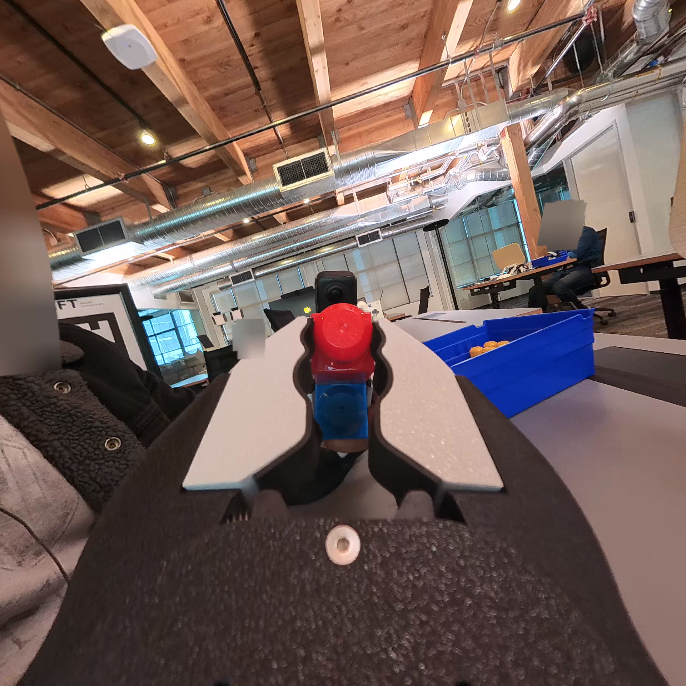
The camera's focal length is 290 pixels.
depth reading for the point at (x=587, y=90) (centimeters) = 316
the red block at (x=341, y=334) distance from viewpoint (centimeters) = 12
depth reading for the blue block at (x=341, y=412) (centimeters) = 14
the point at (x=187, y=213)-the point at (x=644, y=283) closer to camera = point at (x=187, y=213)
